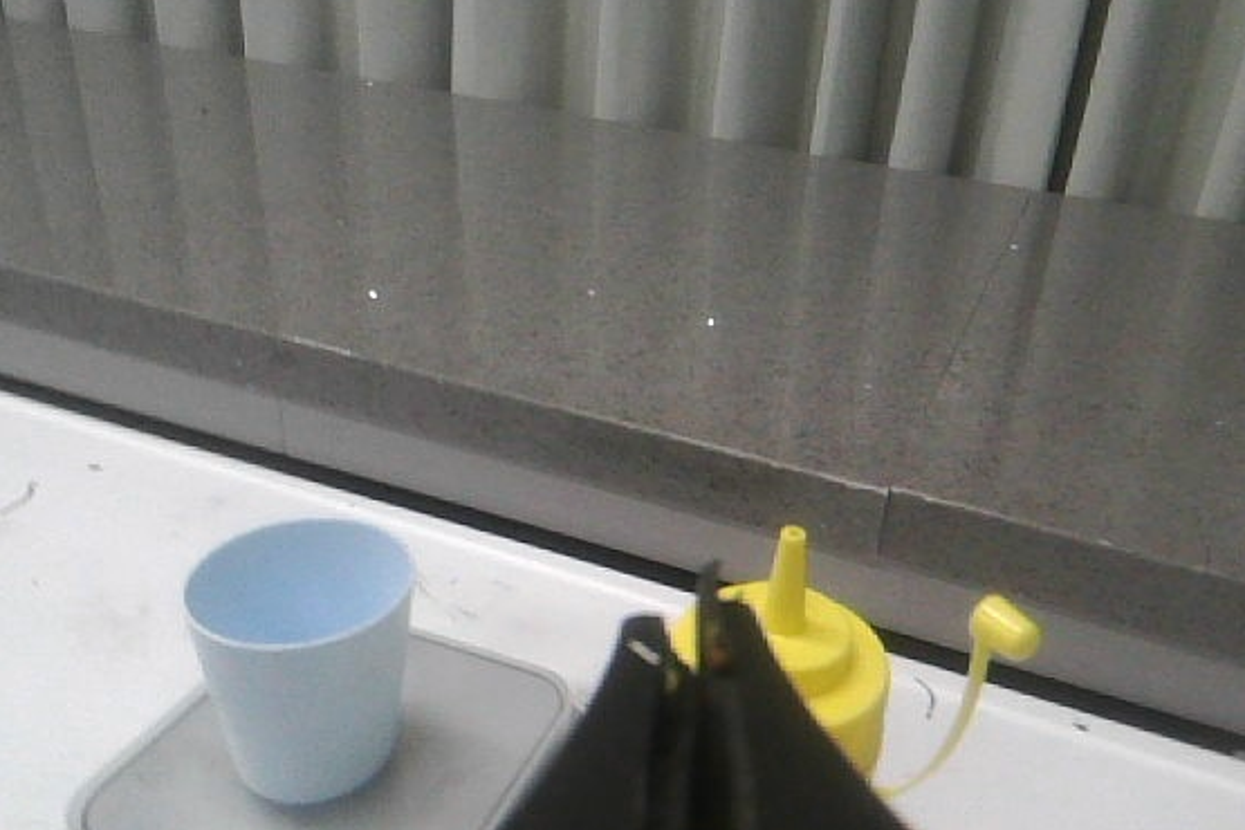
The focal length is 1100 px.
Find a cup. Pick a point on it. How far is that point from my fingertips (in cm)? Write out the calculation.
Where the fingertips would meet: pixel (699, 696), depth ≈ 11.7 cm
Cup: pixel (297, 604), depth ≈ 40.6 cm
Forward = object depth − fingertip depth = 40.6 − 11.7 = 28.9 cm
Right of the fingertips ≈ -13.9 cm
Down from the fingertips ≈ 4.5 cm
Distance = √(forward² + right² + down²) = √(28.9² + (-13.9)² + 4.5²) = 32.4 cm
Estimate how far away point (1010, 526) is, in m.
0.505
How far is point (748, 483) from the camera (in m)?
0.547
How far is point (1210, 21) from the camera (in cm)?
98.9
